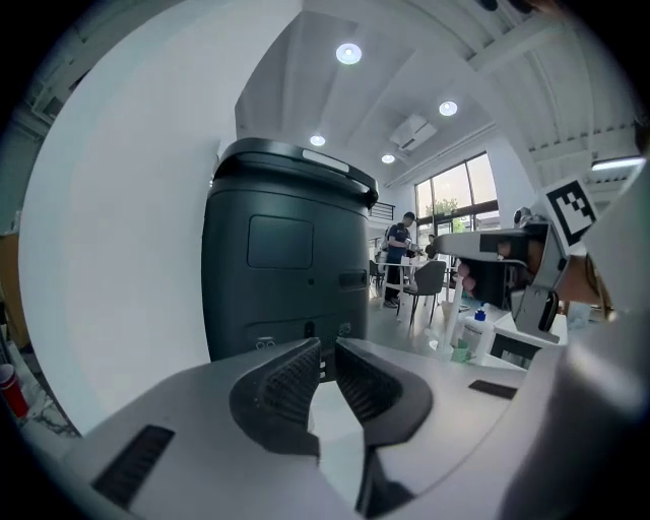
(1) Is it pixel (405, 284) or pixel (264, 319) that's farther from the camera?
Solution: pixel (405, 284)
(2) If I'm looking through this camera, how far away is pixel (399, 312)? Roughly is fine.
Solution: roughly 2198 mm
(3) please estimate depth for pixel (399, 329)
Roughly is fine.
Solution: roughly 1642 mm
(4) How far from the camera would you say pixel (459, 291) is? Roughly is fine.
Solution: roughly 257 mm
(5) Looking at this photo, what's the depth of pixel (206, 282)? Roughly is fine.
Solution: roughly 299 mm
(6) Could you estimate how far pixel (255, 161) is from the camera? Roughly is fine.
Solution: roughly 300 mm
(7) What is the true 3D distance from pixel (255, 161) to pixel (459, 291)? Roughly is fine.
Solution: roughly 531 mm
